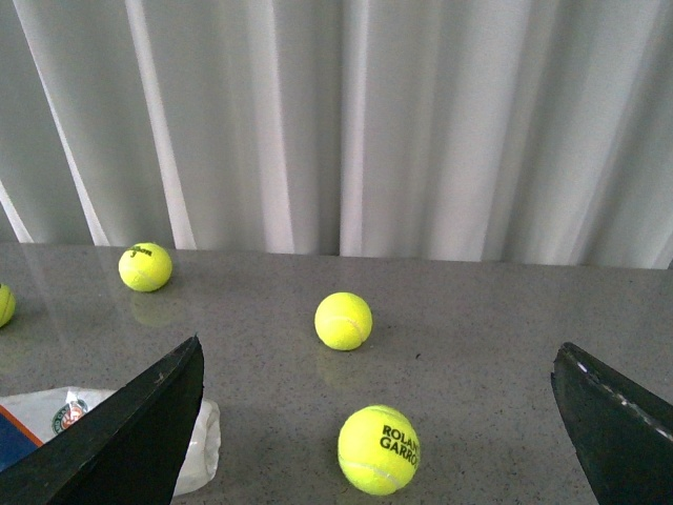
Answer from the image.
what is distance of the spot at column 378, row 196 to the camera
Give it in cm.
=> 64.5cm or so.
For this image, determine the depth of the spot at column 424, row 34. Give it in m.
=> About 0.542m from the camera.
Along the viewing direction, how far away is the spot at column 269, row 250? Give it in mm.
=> 731mm.
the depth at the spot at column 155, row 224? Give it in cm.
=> 74.0cm.
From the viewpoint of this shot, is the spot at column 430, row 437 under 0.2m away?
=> No
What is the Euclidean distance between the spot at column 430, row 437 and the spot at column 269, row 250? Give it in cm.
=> The distance is about 43.2cm.
